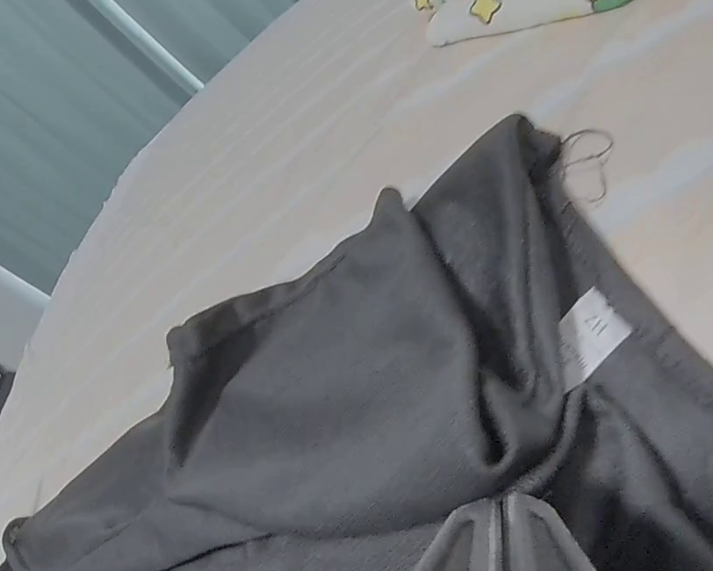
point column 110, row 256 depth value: 74 centimetres
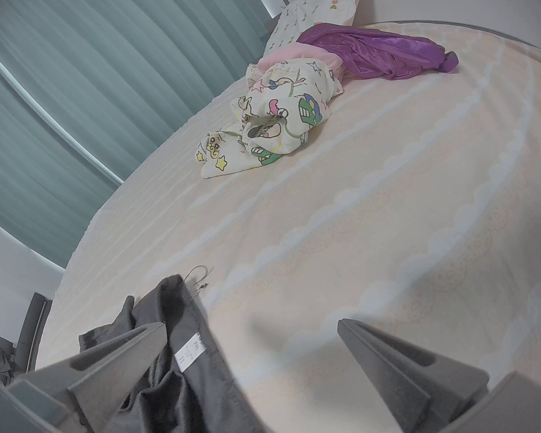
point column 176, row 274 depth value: 18 centimetres
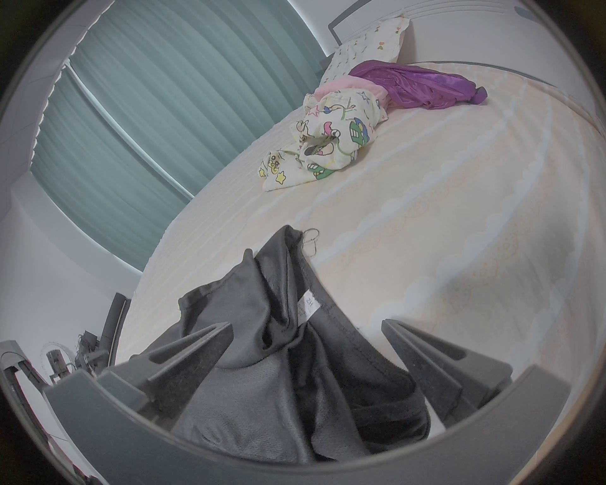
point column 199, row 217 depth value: 57 centimetres
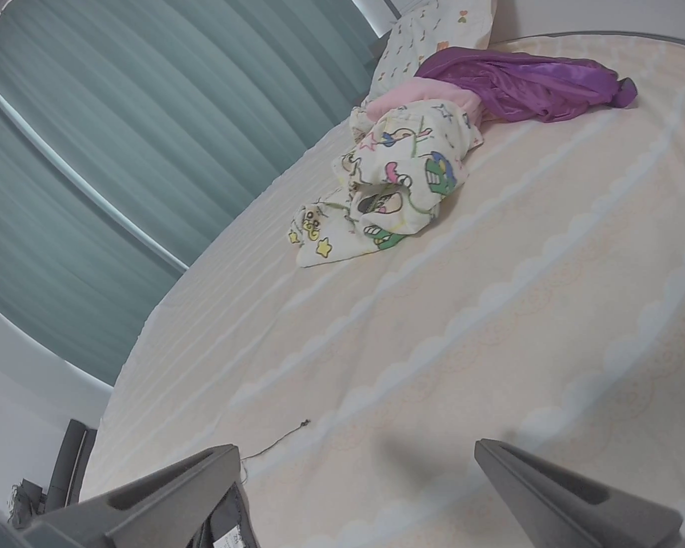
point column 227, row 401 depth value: 25 centimetres
